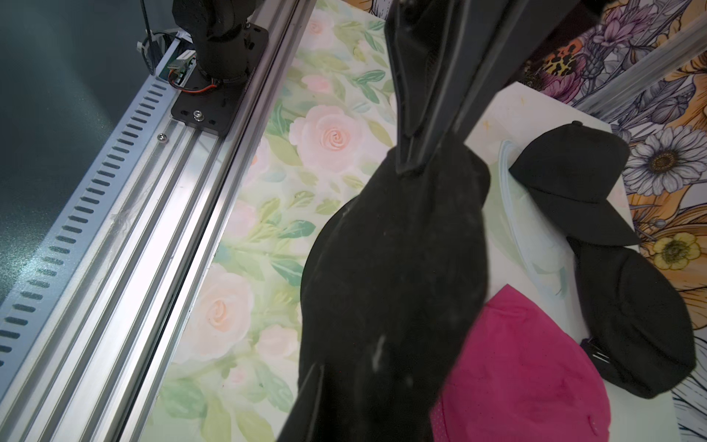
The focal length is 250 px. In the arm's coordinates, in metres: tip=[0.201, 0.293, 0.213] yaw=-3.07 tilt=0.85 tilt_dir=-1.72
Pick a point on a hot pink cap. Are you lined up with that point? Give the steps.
Hot pink cap: at (524, 389)
Spot straight below the gripper: (304, 343)
Error right in the picture ≈ 0.215 m
Error up in the picture ≈ -0.036 m
Picture right, in the arm's axes = (cos(yaw), sin(yaw)) = (cos(-3.07), sin(-3.07)) = (-0.997, -0.072)
Picture up, in the arm's axes = (-sin(yaw), cos(yaw)) = (0.072, -0.997)
Move = error right * picture right + error up * picture up = 0.215 * (-0.997, -0.072) + (-0.036) * (0.072, -0.997) = (-0.217, 0.020) m
Goal = tip + move = (0.201, 0.293) + (-0.217, 0.020) = (-0.016, 0.313) m
Distance to move = sqrt((-0.217)^2 + 0.020^2) = 0.218 m
Lined up (within 0.02 m)? 0.218 >= 0.02, so no
